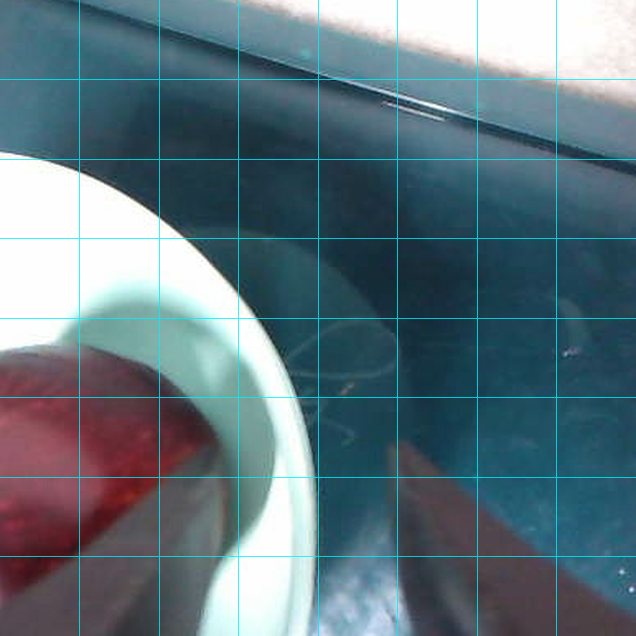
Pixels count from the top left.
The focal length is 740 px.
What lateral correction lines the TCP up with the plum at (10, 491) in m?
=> 0.043m to the left
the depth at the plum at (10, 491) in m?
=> 0.109m
